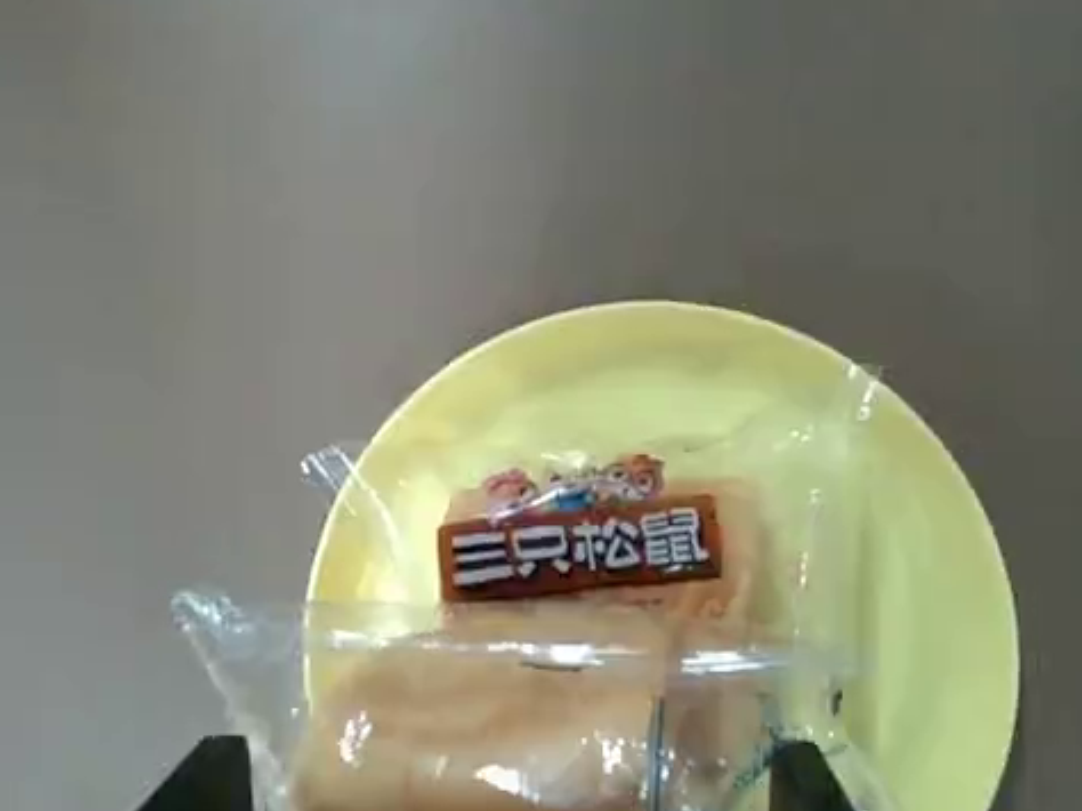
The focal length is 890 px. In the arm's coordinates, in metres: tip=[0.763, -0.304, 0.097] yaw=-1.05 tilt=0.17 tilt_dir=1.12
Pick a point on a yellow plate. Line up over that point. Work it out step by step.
Yellow plate: pixel (653, 366)
Spot straight below the gripper: (516, 752)
Offset right in the image ≈ 0.024 m
Offset up in the image ≈ 0.078 m
Image right, in the arm's axes = (cos(yaw), sin(yaw)) = (cos(-1.05), sin(-1.05)) = (0.498, -0.867)
Image up, in the arm's axes = (-sin(yaw), cos(yaw)) = (0.867, 0.498)
Move = offset right × image right + offset up × image up = 0.024 × (0.498, -0.867) + 0.078 × (0.867, 0.498) = (0.080, 0.018) m
New position = tip + move = (0.763, -0.304) + (0.080, 0.018) = (0.843, -0.286) m
Length of the move = √(0.080² + 0.018²) = 0.082 m
Lined up to begin with (within 0.02 m)? 0.082 ≥ 0.02, so no
